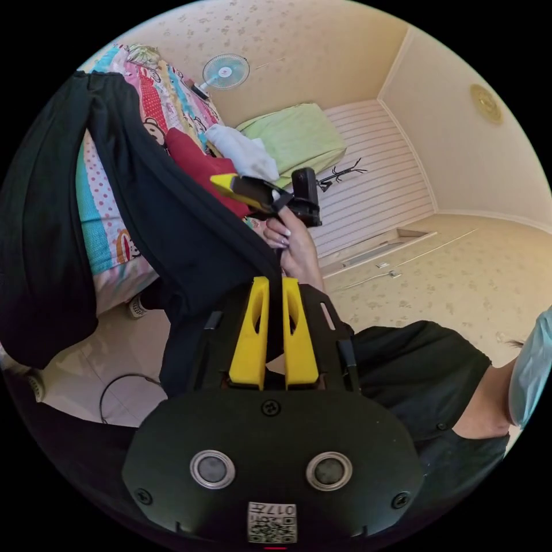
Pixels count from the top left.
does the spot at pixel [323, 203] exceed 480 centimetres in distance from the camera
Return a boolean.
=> False
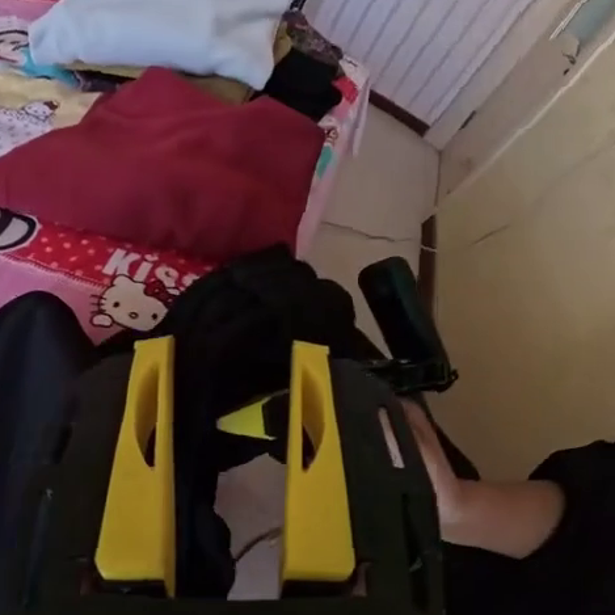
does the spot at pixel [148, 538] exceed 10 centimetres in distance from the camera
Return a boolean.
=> False
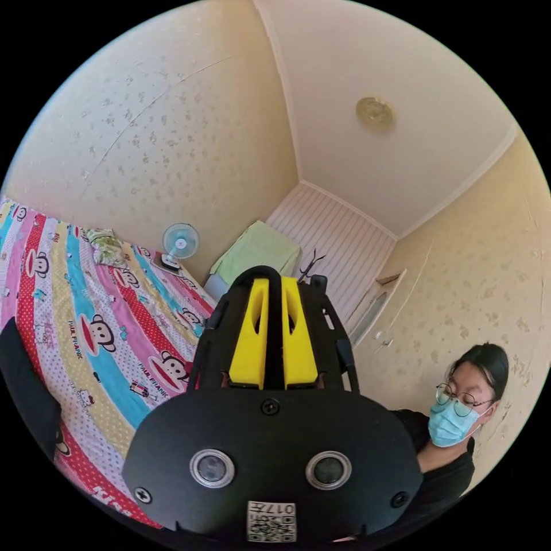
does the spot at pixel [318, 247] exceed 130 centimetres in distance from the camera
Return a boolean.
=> True
